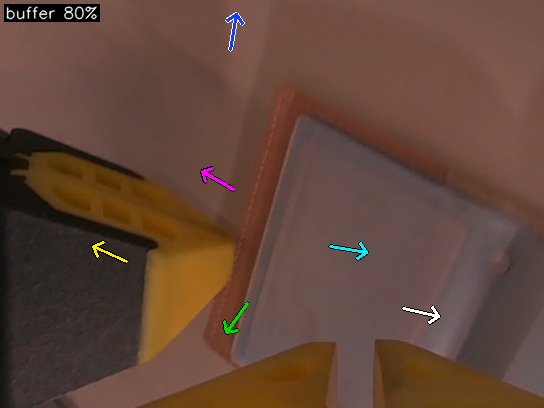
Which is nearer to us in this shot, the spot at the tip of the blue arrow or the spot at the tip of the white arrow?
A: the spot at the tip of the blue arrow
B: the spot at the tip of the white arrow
B

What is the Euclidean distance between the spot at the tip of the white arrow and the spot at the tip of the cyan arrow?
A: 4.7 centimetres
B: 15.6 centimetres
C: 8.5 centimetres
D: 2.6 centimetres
D

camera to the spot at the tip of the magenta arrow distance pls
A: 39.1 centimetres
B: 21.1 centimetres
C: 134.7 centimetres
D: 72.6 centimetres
B

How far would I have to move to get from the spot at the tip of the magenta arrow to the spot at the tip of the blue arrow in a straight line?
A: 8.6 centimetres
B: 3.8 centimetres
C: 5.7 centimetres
C

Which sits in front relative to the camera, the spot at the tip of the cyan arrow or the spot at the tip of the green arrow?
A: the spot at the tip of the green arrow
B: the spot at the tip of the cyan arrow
B

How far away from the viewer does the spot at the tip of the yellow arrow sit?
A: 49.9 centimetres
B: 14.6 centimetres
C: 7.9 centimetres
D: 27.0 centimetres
B

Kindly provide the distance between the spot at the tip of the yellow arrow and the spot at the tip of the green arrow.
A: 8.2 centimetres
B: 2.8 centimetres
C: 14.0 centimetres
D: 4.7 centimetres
A

